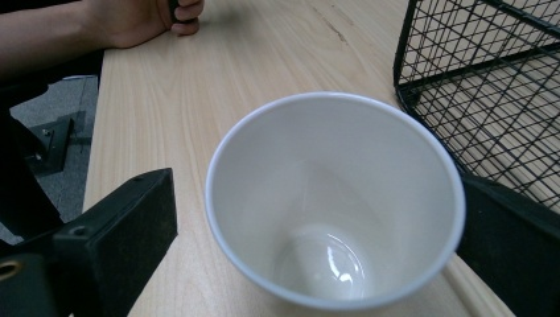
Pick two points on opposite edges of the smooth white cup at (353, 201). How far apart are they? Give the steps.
Physical size ~ 6.7 cm
Edges: (206, 201), (464, 201)
Size in the image = 464 - 206 = 258 px
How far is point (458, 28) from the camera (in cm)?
31.7
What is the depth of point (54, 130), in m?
1.220
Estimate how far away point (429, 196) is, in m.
0.083
